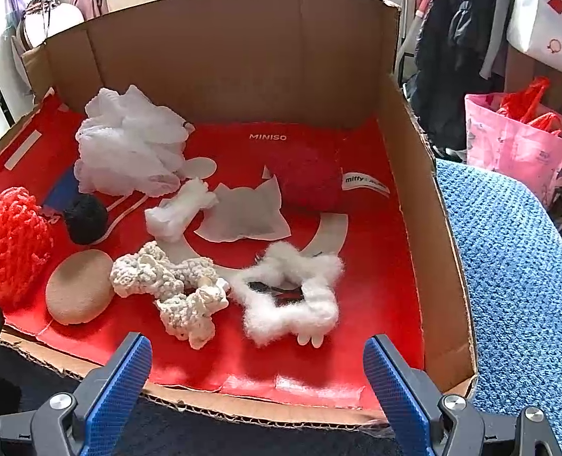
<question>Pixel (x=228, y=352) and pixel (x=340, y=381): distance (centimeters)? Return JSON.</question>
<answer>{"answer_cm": 5.9}</answer>
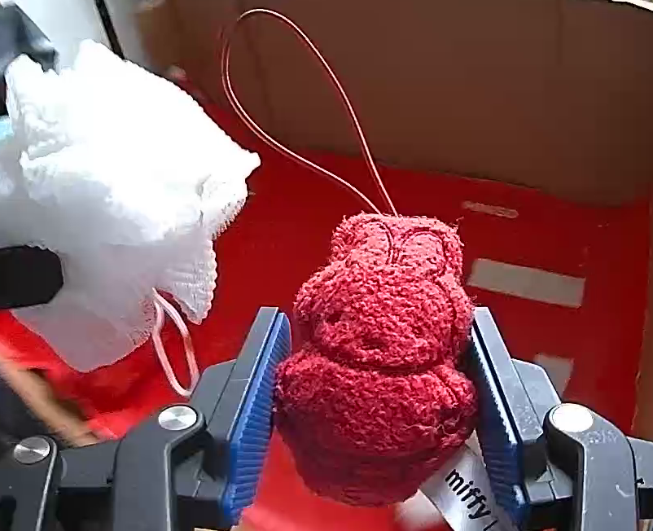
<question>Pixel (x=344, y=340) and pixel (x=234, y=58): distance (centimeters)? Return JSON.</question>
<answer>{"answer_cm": 29.5}</answer>
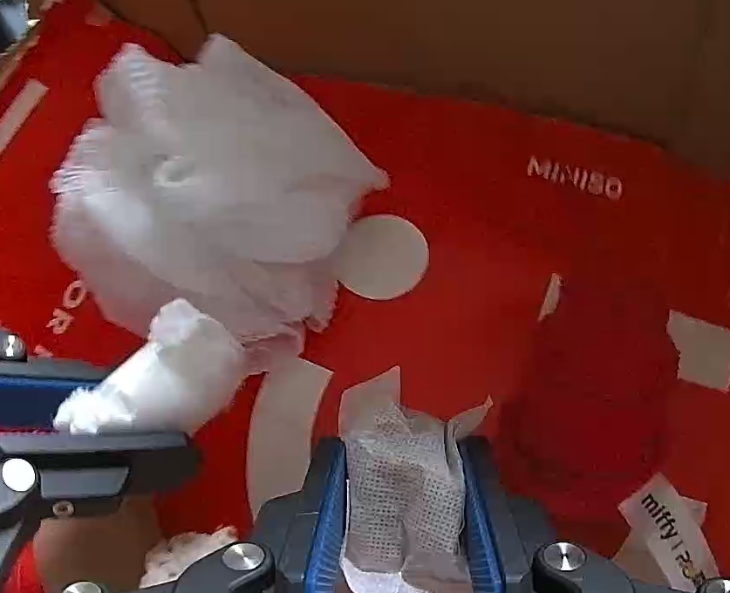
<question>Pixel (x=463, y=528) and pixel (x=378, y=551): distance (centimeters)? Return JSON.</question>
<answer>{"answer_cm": 2.1}</answer>
